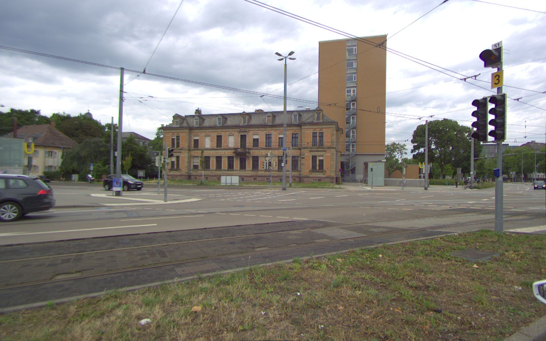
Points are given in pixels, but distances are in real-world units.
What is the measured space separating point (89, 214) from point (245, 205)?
651 cm

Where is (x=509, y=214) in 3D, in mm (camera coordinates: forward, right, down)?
(11568, 9677, 1679)

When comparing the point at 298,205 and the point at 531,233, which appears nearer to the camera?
the point at 531,233

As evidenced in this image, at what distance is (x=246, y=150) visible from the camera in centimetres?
5388

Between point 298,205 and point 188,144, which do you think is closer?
point 298,205

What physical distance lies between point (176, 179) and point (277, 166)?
19300mm

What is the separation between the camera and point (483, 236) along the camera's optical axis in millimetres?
6563

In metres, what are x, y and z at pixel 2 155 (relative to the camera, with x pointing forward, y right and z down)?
(21.97, -21.36, -1.31)

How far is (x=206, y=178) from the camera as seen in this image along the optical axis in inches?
2226

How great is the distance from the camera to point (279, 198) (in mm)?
18423

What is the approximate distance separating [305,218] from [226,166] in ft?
158

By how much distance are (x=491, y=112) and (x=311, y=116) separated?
46181 millimetres

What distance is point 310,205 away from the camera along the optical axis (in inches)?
561

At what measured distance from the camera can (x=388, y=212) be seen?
11661 millimetres

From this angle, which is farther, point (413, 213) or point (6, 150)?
point (6, 150)

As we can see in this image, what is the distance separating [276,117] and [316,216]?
46388mm

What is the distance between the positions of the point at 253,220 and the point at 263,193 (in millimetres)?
13804

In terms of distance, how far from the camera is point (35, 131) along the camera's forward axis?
211ft

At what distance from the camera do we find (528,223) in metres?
9.21

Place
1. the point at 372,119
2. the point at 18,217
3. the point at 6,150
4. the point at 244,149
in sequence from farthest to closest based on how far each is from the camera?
the point at 372,119 > the point at 244,149 > the point at 6,150 > the point at 18,217

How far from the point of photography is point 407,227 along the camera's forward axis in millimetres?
8467

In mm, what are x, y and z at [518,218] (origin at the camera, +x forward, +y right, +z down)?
(10614, 9222, 1682)

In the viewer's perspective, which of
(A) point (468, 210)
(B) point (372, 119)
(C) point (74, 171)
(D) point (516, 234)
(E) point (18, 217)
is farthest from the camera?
(B) point (372, 119)
